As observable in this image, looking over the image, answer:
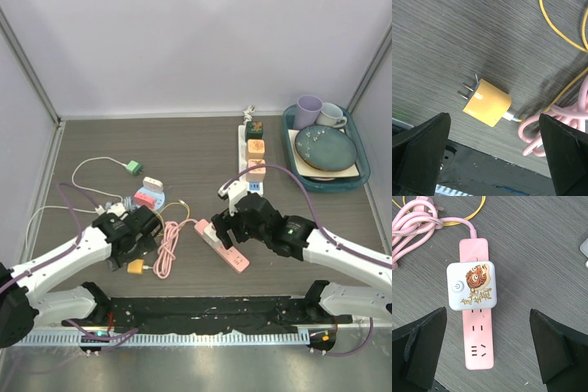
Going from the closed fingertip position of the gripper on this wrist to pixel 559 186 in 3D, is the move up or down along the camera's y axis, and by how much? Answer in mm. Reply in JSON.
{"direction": "down", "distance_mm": 39}

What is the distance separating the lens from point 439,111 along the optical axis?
215mm

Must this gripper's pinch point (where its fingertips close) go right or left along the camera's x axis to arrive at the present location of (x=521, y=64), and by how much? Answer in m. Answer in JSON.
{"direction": "right", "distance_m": 0.032}

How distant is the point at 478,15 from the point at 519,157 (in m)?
0.20

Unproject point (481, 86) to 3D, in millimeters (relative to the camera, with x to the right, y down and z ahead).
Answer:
(-9, -12, 173)

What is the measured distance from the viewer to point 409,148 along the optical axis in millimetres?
83

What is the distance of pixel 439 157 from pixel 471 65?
104 millimetres

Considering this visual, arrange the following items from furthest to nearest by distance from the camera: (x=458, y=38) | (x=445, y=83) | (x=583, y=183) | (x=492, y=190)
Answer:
(x=492, y=190)
(x=445, y=83)
(x=458, y=38)
(x=583, y=183)

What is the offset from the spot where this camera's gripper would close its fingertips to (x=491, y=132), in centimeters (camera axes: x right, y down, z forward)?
(-0.2, 3.0, 7.9)

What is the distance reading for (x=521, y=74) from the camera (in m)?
0.19

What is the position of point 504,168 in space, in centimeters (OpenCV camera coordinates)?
(2.5, 11.6, 26.1)

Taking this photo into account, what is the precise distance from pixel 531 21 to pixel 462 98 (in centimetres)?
11.8

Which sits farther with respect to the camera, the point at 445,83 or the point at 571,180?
the point at 445,83

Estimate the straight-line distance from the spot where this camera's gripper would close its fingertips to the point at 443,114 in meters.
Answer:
0.04

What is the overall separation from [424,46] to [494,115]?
0.353 feet

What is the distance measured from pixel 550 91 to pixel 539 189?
0.20 metres

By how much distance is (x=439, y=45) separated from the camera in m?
0.18

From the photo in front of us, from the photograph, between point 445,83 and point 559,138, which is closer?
point 559,138

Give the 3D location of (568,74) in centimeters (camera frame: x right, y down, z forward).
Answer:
(9.4, -2.8, 18.6)

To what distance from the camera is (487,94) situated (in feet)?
0.57

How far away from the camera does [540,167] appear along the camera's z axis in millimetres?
259

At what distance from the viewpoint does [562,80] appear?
19.0cm

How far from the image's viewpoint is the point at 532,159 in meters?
0.25

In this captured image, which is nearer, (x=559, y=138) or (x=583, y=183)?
(x=583, y=183)

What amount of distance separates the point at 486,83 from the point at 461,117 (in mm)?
67

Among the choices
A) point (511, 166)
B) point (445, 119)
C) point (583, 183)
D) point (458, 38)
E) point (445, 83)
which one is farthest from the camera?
point (511, 166)

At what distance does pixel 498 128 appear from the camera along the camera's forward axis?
22.5cm
